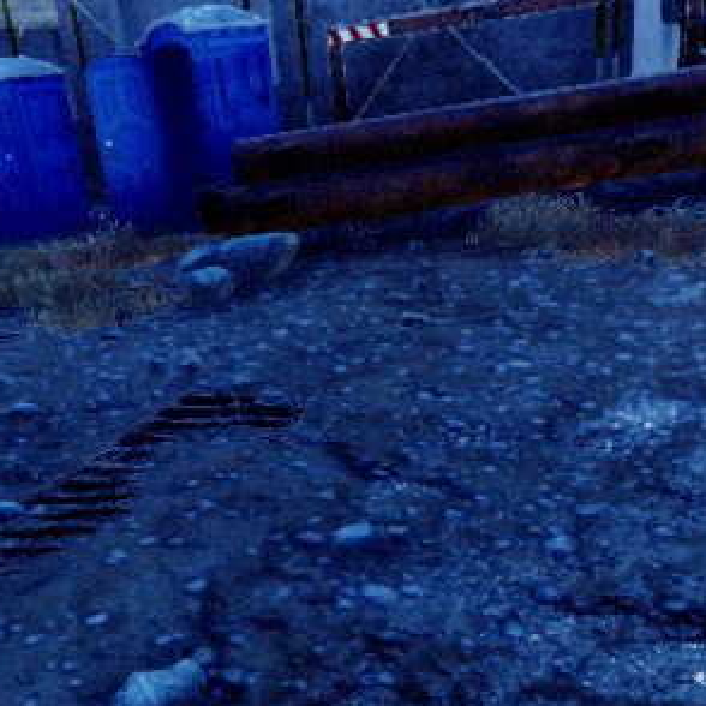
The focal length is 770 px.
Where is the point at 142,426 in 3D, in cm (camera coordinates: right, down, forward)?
(-104, 36, 363)

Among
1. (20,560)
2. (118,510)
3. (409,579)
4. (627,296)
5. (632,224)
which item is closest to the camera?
(409,579)

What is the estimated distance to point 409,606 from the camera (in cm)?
212

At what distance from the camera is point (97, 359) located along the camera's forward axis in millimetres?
4649

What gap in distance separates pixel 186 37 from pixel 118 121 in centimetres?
127

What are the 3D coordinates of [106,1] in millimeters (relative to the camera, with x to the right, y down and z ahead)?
(-4038, -5663, 12327)

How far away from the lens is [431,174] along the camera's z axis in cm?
725

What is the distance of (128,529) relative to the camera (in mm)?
2613

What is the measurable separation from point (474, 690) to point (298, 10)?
10.8 m

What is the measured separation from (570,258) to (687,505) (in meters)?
3.38

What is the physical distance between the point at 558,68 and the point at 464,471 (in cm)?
873

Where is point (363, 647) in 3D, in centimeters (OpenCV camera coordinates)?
(2, 76, 197)

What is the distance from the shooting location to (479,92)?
426 inches

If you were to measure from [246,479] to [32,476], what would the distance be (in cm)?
106

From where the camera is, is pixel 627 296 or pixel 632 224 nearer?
pixel 627 296

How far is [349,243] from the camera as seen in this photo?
287 inches

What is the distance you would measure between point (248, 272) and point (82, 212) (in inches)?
251

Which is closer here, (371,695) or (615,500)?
(371,695)

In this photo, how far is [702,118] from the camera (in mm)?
7658

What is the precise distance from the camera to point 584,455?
299 centimetres

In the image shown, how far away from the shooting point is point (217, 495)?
9.21ft

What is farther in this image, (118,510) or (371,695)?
(118,510)

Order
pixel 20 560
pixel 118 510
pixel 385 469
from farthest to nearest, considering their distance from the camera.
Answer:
1. pixel 385 469
2. pixel 118 510
3. pixel 20 560
